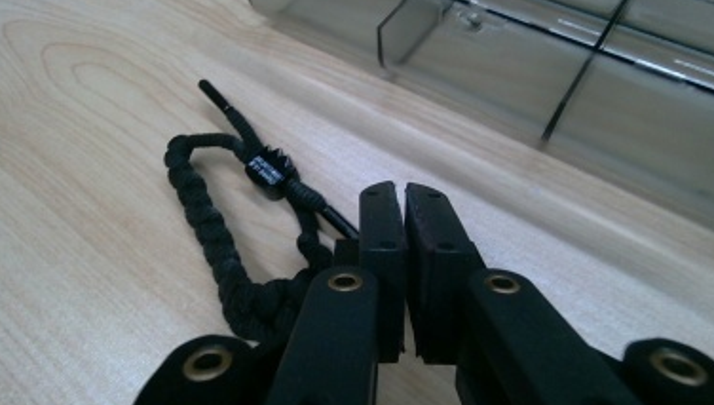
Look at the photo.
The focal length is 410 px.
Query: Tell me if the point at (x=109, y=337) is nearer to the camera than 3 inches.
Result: no
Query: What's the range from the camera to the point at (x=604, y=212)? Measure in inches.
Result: 5
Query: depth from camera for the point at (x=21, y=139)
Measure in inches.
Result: 6
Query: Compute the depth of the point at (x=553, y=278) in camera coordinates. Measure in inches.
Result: 4
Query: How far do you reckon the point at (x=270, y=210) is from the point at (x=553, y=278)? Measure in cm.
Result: 9
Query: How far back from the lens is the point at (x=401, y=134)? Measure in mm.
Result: 141
